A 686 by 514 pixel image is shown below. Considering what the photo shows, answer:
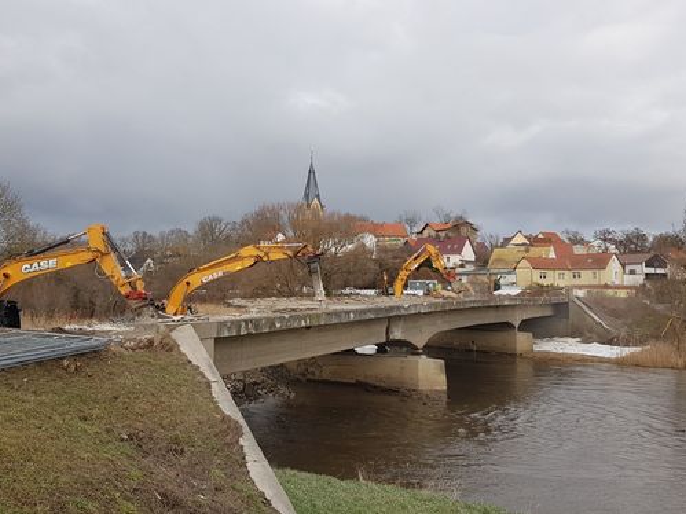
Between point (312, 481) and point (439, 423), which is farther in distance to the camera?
point (439, 423)

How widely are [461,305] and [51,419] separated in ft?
106

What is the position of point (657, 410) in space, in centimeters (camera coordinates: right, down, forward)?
(1223, 597, 2524)

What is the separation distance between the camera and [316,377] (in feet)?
102

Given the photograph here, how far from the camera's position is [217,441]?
9360 mm

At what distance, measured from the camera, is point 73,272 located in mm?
37800

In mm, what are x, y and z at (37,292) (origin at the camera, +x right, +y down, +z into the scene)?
(-17442, 2007, 35404)

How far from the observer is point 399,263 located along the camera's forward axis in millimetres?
63082

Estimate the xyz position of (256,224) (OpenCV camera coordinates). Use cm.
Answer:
(-735, -273, 5328)

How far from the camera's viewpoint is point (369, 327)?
2873cm

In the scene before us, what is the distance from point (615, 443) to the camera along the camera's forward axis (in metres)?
20.2

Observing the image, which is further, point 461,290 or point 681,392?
point 461,290

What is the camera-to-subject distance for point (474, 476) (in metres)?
16.5

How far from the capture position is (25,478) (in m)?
5.75

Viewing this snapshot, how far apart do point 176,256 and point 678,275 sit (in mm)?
41194

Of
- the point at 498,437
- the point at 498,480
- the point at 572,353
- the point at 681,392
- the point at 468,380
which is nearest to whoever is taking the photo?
the point at 498,480

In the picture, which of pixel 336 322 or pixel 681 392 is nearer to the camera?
pixel 336 322

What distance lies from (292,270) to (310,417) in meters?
25.8

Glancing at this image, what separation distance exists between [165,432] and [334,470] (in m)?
8.98

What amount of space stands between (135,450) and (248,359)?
12071mm

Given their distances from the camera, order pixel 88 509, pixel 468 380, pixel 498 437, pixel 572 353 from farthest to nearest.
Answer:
pixel 572 353 → pixel 468 380 → pixel 498 437 → pixel 88 509

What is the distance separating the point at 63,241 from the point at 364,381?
1689 centimetres

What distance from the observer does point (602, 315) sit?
2156 inches
